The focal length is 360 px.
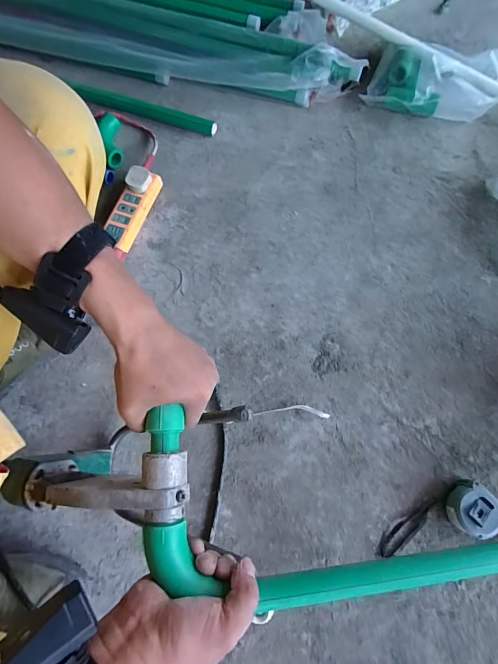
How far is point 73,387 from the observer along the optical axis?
573mm

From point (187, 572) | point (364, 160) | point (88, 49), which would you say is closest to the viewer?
point (187, 572)

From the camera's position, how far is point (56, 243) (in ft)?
0.897

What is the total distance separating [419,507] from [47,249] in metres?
0.541

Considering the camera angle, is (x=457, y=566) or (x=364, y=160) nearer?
(x=457, y=566)

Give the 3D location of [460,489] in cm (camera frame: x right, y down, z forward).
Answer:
(28.2, 21.0, 48.2)

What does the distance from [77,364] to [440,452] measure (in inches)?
22.29

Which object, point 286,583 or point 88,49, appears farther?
point 88,49

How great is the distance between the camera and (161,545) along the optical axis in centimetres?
30.2

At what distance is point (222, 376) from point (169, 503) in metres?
0.267

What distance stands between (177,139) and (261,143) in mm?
165

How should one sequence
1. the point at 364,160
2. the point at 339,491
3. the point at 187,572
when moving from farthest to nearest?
the point at 364,160
the point at 339,491
the point at 187,572

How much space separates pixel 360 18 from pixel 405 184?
0.345 metres

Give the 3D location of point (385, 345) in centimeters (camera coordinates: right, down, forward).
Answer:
(21.4, 2.2, 56.8)

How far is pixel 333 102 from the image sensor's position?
0.686 meters

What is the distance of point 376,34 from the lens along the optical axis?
680 millimetres

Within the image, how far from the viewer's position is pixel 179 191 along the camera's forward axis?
0.673 m

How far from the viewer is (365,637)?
1.526ft

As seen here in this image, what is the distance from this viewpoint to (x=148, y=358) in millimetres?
312

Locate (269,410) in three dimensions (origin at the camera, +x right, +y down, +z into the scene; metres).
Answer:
(0.031, 0.118, 0.551)

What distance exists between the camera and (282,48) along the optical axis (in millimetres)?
669

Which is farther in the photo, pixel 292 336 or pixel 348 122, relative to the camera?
pixel 348 122

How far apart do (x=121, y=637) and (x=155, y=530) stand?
0.070 m
